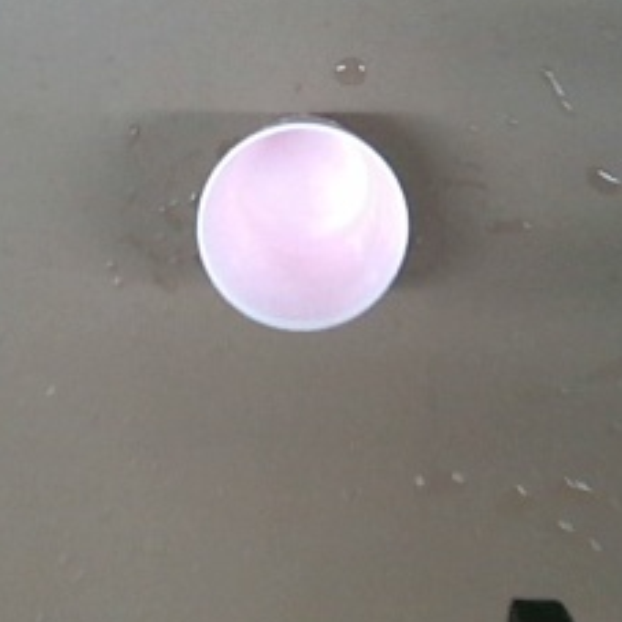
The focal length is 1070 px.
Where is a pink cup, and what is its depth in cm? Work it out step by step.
Location: (300, 228)
Opposite edges: (227, 153), (374, 300)
Size in pixels = sqrt((374 - 227)**2 + (300 - 153)**2) = 208 px
Real size ~ 8.5 cm
Depth = focal length * real size / size in pixels = 1070 * 8.5 / 208 = 43.7 cm
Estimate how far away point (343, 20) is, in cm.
44.5
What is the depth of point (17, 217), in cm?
47.6
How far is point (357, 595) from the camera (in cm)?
52.7
